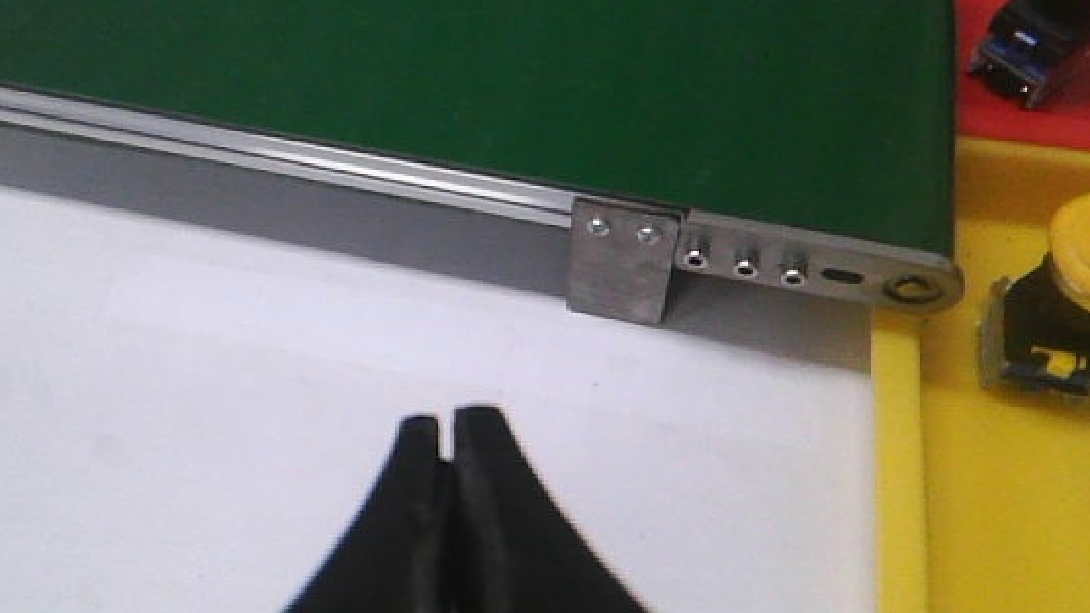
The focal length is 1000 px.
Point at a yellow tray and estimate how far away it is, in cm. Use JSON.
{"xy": [988, 475], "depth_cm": 31.9}
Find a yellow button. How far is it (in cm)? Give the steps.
Position in the image: (1078, 223)
Endpoints: (1076, 199), (1076, 303)
Apparent size = 303 - 199 = 104 px
True size: about 2.9 cm
Depth = focal length * true size / apparent size = 1000 * 2.9 / 104 = 27.9 cm
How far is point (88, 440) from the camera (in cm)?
35.2
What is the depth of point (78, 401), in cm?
36.0
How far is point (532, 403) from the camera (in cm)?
34.7
